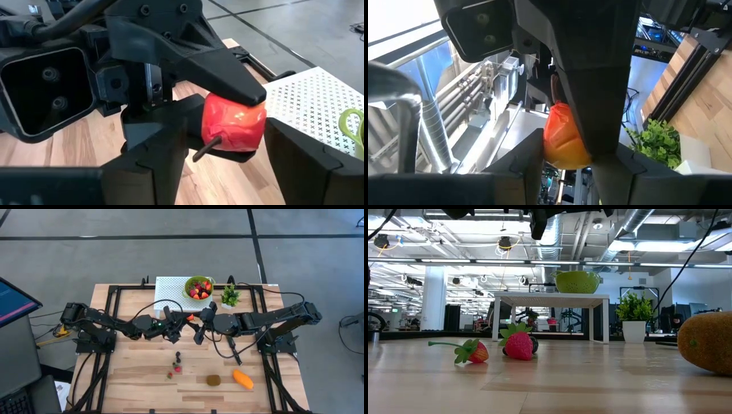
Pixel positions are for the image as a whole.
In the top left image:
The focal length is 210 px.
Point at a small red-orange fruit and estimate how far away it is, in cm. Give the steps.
Pixel: (233, 122)
Opposite edges: (201, 119), (263, 129)
Size in the image = √((263 − 201)² + (129 − 119)²) = 63 px
Physical size ≈ 2.7 cm
Depth = focal length × physical size ÷ size in the image = 210 × 2.7 ÷ 63 = 9.0 cm
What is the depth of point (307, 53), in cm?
235.9
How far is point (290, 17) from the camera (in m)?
3.128
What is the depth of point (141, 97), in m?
0.141
